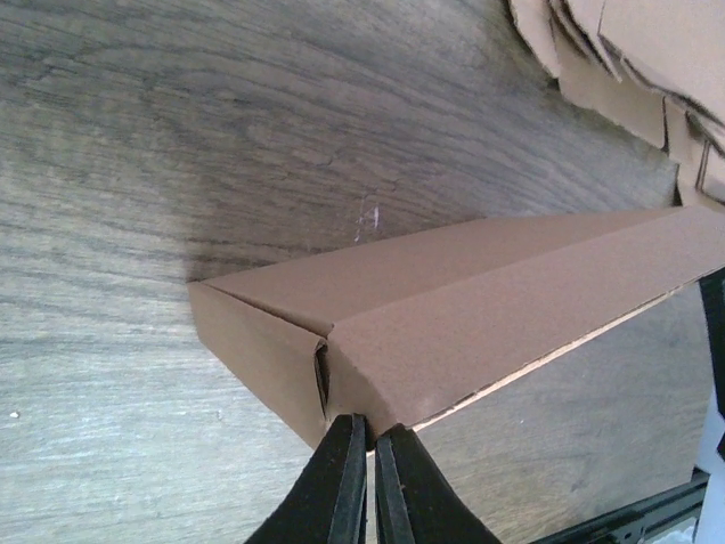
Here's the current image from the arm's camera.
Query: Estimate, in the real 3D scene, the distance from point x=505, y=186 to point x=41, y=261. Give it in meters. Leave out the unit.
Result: 0.274
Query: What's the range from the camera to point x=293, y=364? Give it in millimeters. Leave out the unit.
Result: 118
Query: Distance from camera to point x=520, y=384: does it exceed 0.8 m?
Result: no
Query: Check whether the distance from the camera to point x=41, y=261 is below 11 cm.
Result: no
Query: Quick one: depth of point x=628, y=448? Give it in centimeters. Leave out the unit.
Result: 49.1
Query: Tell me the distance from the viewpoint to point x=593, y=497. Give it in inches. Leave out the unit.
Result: 18.1
